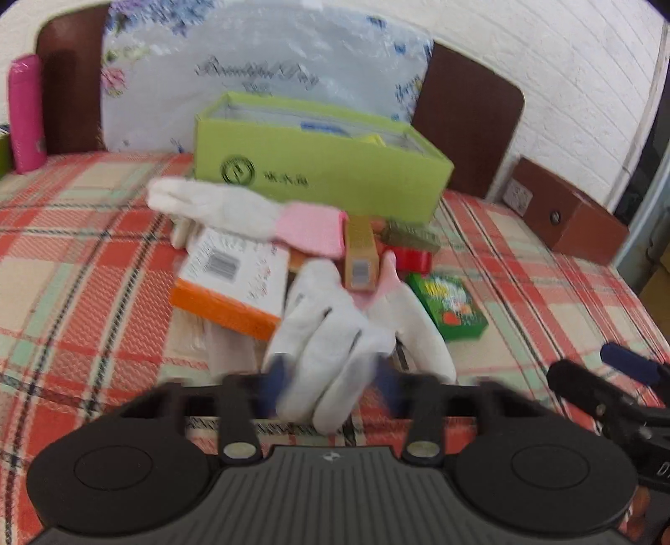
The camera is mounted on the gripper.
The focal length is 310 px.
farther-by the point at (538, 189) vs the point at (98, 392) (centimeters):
33
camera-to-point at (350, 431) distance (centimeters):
17
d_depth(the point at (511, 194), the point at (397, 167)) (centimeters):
23
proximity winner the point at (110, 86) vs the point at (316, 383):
point at (316, 383)
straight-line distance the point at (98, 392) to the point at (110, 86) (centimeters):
43
